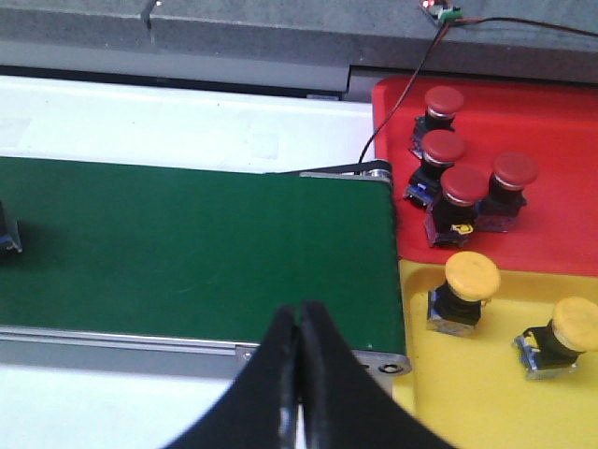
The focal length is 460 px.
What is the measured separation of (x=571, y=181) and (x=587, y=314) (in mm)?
230

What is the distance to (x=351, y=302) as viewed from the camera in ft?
1.038

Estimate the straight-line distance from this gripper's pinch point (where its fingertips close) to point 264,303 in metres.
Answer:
0.201

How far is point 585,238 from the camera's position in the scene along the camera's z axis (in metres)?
0.444

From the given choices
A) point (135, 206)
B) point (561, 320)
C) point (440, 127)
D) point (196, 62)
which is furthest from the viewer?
point (196, 62)

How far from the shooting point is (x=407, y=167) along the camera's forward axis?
1.609ft

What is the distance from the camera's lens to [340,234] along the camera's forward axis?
1.154 feet

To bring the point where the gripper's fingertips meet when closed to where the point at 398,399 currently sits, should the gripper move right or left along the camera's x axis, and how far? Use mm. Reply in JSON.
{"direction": "right", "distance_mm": 69}

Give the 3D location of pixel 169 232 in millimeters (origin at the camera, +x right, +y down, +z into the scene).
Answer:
(-95, 14, 347)

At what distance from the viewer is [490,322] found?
0.385 metres

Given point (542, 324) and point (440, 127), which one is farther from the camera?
point (440, 127)

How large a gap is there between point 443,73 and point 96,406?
46.2 centimetres

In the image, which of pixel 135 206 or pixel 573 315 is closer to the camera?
pixel 573 315

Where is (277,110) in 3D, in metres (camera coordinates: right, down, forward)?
(-0.022, -0.122, 0.546)

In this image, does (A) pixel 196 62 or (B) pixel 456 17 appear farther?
(A) pixel 196 62

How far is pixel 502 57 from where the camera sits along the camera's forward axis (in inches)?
19.16

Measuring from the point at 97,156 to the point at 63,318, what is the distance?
0.235 meters

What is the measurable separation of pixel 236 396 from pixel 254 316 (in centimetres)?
23.8

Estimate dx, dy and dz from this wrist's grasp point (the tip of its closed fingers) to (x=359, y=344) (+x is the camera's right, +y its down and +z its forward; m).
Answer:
(0.038, 0.052, 0.181)

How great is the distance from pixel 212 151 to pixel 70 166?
154mm

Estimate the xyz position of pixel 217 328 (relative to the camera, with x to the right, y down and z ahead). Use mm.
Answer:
(-51, 75, 301)

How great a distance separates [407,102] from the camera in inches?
21.20

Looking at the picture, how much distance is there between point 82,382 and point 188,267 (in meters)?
0.119

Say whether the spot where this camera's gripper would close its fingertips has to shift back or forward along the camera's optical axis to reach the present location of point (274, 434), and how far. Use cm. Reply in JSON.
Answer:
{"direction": "back", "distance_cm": 5.4}

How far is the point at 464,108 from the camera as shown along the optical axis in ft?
1.779

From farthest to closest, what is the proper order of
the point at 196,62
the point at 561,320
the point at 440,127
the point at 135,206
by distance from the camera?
the point at 196,62, the point at 440,127, the point at 135,206, the point at 561,320

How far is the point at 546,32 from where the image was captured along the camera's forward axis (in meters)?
0.487
